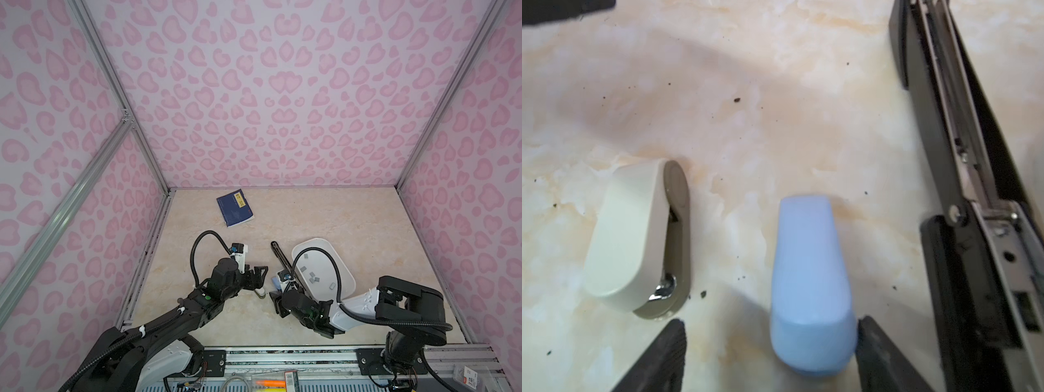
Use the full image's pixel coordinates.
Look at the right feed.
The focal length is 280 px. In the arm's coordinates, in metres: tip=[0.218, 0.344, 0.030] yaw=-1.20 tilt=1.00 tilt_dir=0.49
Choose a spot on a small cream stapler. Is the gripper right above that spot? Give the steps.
Small cream stapler: pixel (640, 235)
Going straight down, the gripper lands at: (775, 334)
Error right in the image: about -0.043 m
Error up in the image: about 0.030 m
Image right, in the arm's axes = (cos(yaw), sin(yaw)) = (cos(-1.20), sin(-1.20)) = (0.362, -0.932)
Image up, in the arm's axes = (-sin(yaw), cos(yaw)) = (0.932, 0.362)
Move = error right * image right + error up * image up = -0.043 * (0.362, -0.932) + 0.030 * (0.932, 0.362) = (0.012, 0.051) m
Target = tip + move = (0.218, 0.344) + (0.012, 0.051) = (0.230, 0.395) m
Distance to move = sqrt(0.012^2 + 0.051^2) = 0.052 m
Lined up (within 0.02 m)? 0.052 >= 0.02, so no
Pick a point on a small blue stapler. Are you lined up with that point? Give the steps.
Small blue stapler: pixel (810, 290)
Going straight down, the gripper lands at: (775, 334)
Error right in the image: about 0.017 m
Error up in the image: about 0.010 m
Image right, in the arm's axes = (cos(yaw), sin(yaw)) = (cos(-1.20), sin(-1.20)) = (0.362, -0.932)
Image up, in the arm's axes = (-sin(yaw), cos(yaw)) = (0.932, 0.362)
Move = error right * image right + error up * image up = 0.017 * (0.362, -0.932) + 0.010 * (0.932, 0.362) = (0.015, -0.012) m
Target = tip + move = (0.218, 0.344) + (0.015, -0.012) = (0.233, 0.332) m
Distance to move = sqrt(0.015^2 + (-0.012)^2) = 0.019 m
Lined up (within 0.02 m)? 0.019 < 0.02, so yes
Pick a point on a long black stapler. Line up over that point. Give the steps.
Long black stapler: pixel (966, 149)
Going straight down, the gripper lands at: (775, 334)
Error right in the image: about 0.082 m
Error up in the image: about 0.060 m
Image right, in the arm's axes = (cos(yaw), sin(yaw)) = (cos(-1.20), sin(-1.20)) = (0.362, -0.932)
Image up, in the arm's axes = (-sin(yaw), cos(yaw)) = (0.932, 0.362)
Move = error right * image right + error up * image up = 0.082 * (0.362, -0.932) + 0.060 * (0.932, 0.362) = (0.086, -0.055) m
Target = tip + move = (0.218, 0.344) + (0.086, -0.055) = (0.304, 0.289) m
Distance to move = sqrt(0.086^2 + (-0.055)^2) = 0.102 m
Already lined up (within 0.02 m)? 0.102 >= 0.02, so no
